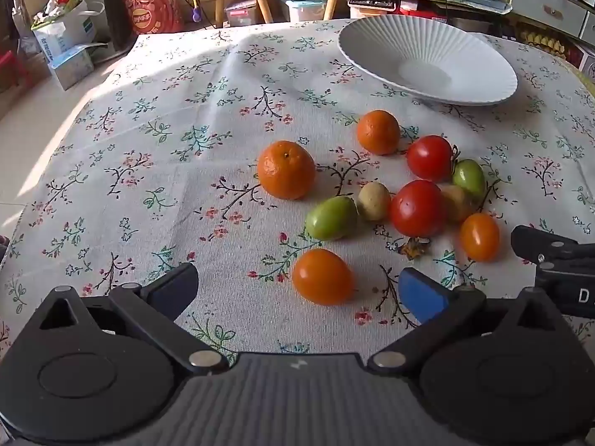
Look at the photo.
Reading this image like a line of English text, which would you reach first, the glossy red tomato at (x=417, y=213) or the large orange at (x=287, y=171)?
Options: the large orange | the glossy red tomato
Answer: the large orange
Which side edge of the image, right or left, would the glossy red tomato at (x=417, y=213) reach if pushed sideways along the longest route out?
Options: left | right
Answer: left
